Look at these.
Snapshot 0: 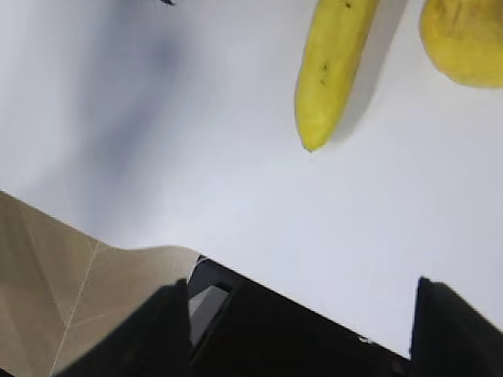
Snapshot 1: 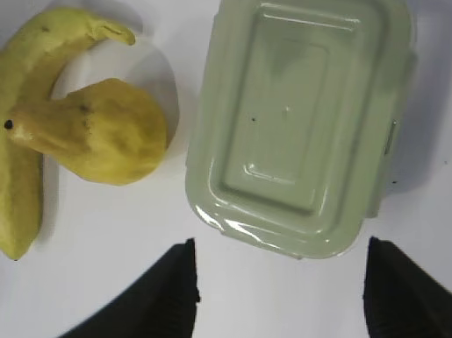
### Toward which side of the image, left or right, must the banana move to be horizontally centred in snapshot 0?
left

